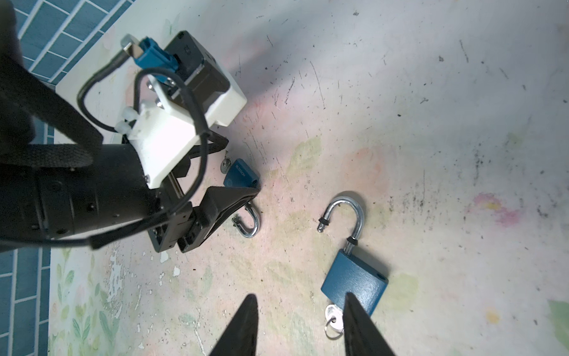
<question>Give me the depth of the spot at pixel 313,133.
1: 220 millimeters 2: 128 millimeters</question>
<answer>1</answer>
<question>Measure the open-shackled padlock at 354,286 to the spot at pixel 310,64, straight line.
1: 206 millimeters 2: 107 millimeters</question>
<answer>1</answer>
<question>Distance of the spot at pixel 503,76 relative to the spot at pixel 153,140?
1: 245 millimeters 2: 454 millimeters</question>
<answer>1</answer>
<question>Could you work out the distance between the spot at pixel 310,216 and the spot at pixel 107,45?
1: 577 millimeters 2: 263 millimeters</question>
<answer>1</answer>
<question>Work out which of the open-shackled padlock at 354,286 and the spot at pixel 107,45 is closer to the camera.
1: the open-shackled padlock at 354,286 2: the spot at pixel 107,45</question>
<answer>1</answer>
